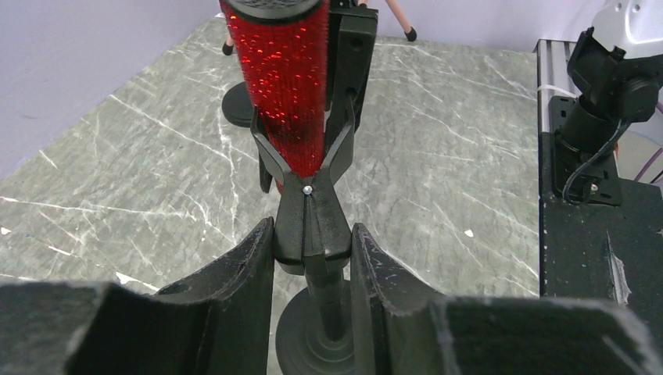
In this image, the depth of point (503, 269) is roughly 34.9 cm.
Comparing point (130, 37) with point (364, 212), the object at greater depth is point (130, 37).
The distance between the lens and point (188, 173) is 46.6 cm.
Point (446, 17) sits 65.2 cm from the camera.
